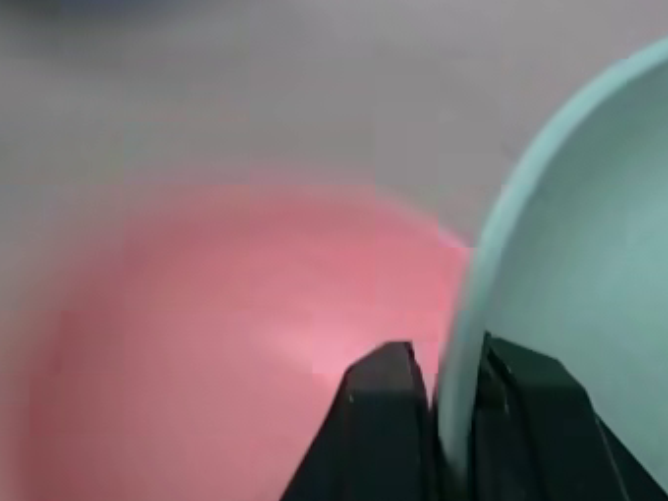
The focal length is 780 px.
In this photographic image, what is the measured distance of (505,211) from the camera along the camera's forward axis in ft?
0.270

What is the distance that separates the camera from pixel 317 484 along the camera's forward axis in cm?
6.7

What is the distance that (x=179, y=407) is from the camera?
0.228 metres

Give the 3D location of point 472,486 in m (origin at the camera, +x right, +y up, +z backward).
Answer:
(0.013, -0.022, -0.070)

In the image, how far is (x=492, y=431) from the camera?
0.072m

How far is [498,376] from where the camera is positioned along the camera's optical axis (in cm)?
7.7

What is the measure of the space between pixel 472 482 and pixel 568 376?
0.58 inches

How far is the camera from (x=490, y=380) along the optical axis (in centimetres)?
7.7

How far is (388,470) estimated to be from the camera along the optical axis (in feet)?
0.217

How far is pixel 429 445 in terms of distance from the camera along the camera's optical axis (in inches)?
2.72

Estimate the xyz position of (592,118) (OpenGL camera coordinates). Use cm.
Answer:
(3.0, 1.5, -9.0)

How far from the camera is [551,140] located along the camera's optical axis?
3.34 inches

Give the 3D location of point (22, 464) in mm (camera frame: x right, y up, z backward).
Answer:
(-81, -56, -202)
